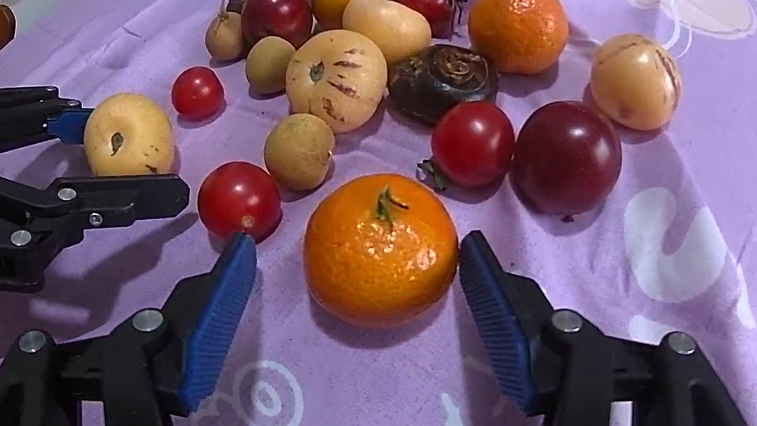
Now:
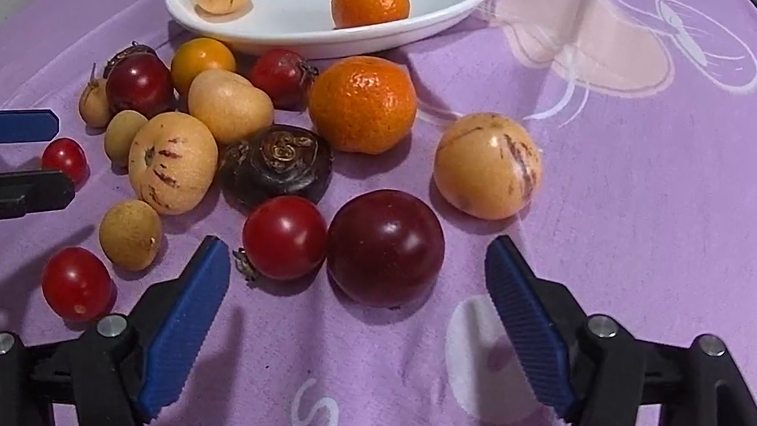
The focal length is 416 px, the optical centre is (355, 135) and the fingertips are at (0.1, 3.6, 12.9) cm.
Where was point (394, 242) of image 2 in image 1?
[587, 140]
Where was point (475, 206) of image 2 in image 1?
[633, 115]
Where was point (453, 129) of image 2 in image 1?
[608, 47]
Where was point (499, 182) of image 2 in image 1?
[656, 91]
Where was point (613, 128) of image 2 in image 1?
[716, 61]
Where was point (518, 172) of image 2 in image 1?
[669, 82]
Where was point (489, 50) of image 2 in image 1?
out of view
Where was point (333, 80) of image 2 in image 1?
[499, 0]
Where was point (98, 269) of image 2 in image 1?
[268, 184]
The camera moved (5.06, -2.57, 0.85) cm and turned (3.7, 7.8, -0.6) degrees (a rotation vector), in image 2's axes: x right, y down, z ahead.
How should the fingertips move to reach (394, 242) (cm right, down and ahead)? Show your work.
In image 1: (587, 140)
Lens distortion: too large to triangulate
Estimated depth ≈ 12.8 cm
Right of the camera = (x - centre x) * depth / focal length = (394 - 355) * 12.8 / 416 = 1.2 cm
Down from the camera = (y - centre y) * depth / focal length = (242 - 135) * 12.8 / 416 = 3.3 cm
Offset = (right, down, depth) - fingertips = (1.2, 3.3, 12.8) - (0.1, 3.6, 12.9) = (1.1, -0.3, -0.1) cm
Would the fingertips close on that exact spot? yes
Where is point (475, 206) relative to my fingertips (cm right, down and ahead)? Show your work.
In image 1: (633, 115)
Lens distortion: too large to triangulate
Estimated depth ≈ 15.7 cm
Right of the camera ≈ 4.7 cm
Down from the camera ≈ 2.8 cm
Offset = (right, down, depth) - fingertips = (4.7, 2.8, 15.7) - (0.1, 3.6, 12.9) = (4.6, -0.8, 2.8) cm
Would the fingertips close on that exact spot? no
